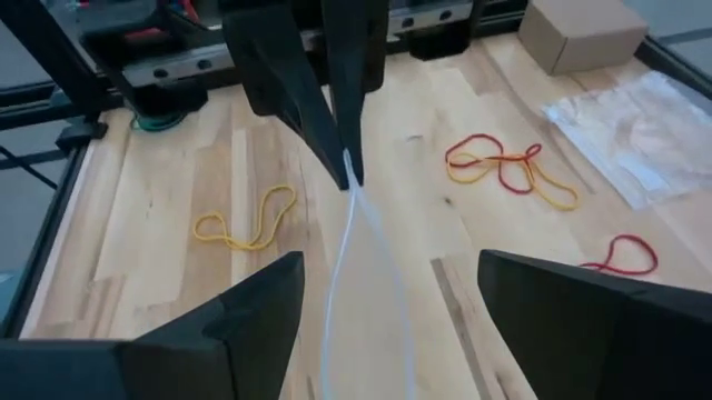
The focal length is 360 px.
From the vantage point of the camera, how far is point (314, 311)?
303 millimetres

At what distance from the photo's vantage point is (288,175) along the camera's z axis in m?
0.398

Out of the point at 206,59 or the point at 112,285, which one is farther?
the point at 112,285

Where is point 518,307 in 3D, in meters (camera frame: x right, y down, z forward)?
(0.037, 0.024, 0.081)

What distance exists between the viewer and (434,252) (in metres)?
0.327

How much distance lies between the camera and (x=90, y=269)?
1.132ft

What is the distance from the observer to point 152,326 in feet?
1.003

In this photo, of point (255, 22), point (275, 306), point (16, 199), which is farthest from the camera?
point (16, 199)

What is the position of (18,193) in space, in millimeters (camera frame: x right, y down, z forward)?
(-393, -10, 414)

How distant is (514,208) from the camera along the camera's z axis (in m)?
0.349

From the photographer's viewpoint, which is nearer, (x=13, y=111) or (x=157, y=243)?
(x=157, y=243)

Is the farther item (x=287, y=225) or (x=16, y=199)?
(x=16, y=199)

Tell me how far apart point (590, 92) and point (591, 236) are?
0.703 feet

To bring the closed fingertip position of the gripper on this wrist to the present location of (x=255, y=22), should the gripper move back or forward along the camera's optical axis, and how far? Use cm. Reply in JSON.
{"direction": "forward", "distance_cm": 3.4}

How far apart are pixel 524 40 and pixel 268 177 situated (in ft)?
1.329

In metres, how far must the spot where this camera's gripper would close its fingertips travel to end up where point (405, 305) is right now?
0.205

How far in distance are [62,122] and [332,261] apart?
43.8cm

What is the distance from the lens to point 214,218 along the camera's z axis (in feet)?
1.213

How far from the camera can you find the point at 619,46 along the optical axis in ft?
1.457

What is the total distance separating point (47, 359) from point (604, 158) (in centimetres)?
45.1

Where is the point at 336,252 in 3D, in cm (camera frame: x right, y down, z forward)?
(-1.9, 4.7, 33.5)

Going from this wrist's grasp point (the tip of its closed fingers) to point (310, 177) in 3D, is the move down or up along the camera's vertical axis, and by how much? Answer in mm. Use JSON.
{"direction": "up", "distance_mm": 46}

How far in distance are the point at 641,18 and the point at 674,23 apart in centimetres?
200.7

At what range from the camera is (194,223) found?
0.368 metres

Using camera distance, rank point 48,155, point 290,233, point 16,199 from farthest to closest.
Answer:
1. point 48,155
2. point 16,199
3. point 290,233

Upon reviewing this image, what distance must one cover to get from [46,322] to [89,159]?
0.209 m

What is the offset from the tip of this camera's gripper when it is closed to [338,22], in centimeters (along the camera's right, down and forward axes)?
(-1.8, -9.3, 3.9)
